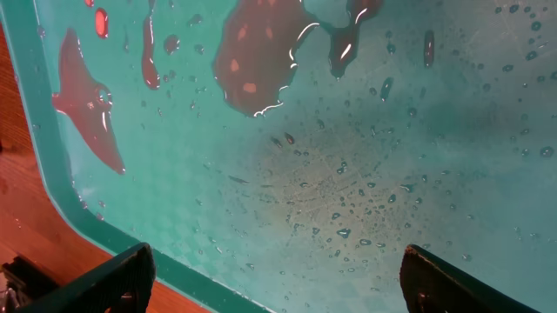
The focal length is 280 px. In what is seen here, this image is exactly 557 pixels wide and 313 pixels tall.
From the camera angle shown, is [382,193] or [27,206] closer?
[382,193]

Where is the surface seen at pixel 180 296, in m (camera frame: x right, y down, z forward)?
(-0.088, 0.130, 0.258)

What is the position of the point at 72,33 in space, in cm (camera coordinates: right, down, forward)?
(-13.7, -8.2, 18.8)

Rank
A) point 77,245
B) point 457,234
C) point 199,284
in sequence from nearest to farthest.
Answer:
point 457,234
point 199,284
point 77,245

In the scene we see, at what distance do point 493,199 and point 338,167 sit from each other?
6.9cm

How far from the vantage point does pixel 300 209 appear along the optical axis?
0.165 m

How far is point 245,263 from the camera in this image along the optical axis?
0.201m

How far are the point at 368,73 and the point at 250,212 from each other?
0.109m

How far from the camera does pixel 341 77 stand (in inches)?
5.08

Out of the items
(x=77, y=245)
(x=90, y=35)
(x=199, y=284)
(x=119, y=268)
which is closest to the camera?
(x=119, y=268)

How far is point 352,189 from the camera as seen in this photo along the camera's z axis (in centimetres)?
14.7

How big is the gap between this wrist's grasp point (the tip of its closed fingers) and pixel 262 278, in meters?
0.119

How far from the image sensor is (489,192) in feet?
0.399

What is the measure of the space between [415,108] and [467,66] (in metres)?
0.024

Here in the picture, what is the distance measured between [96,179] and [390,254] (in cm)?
23.6

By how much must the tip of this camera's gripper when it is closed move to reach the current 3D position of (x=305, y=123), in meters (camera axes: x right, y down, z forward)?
(0.015, -0.051, 0.049)

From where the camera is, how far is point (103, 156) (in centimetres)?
22.4

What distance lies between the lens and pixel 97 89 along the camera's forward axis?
198 mm

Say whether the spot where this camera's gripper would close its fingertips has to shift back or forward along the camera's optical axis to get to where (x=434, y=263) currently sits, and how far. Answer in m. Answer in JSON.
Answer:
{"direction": "back", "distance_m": 0.018}

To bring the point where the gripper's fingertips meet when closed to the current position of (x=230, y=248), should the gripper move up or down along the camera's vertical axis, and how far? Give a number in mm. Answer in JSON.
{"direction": "down", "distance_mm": 32}

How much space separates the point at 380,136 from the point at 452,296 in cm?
7.7

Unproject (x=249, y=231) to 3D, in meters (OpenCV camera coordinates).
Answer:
(-0.018, 0.051, 0.188)

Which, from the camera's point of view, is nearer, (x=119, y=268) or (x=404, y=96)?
(x=119, y=268)

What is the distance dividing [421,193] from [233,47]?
11.7 cm

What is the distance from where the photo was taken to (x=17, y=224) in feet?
1.148

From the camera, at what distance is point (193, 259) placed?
22.5 cm

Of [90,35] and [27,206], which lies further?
[27,206]
